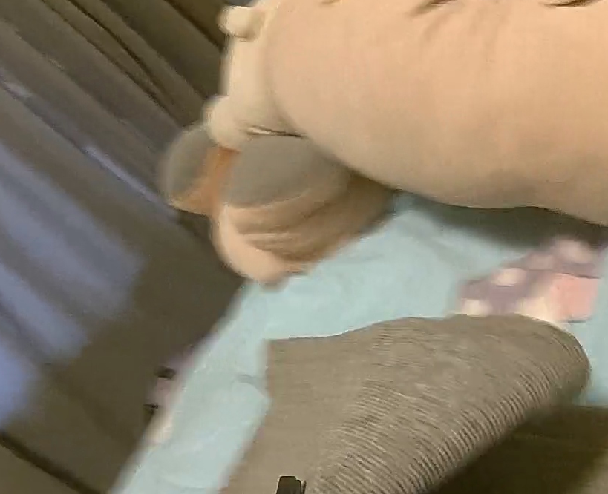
Measure how far the surface at (x=312, y=295) and the surface at (x=119, y=410) are from each other.
(A) 0.532 m
(B) 0.184 m
(C) 0.905 m
(D) 0.313 m

C

Work out how far the surface at (x=450, y=72) is from the camera's viewpoint.
(A) 0.509 m
(B) 0.260 m
(C) 1.956 m
(D) 0.998 m

B

Is the surface at (x=119, y=410) less than 2.3 m away from where the picture was taken?
(A) Yes
(B) No

A

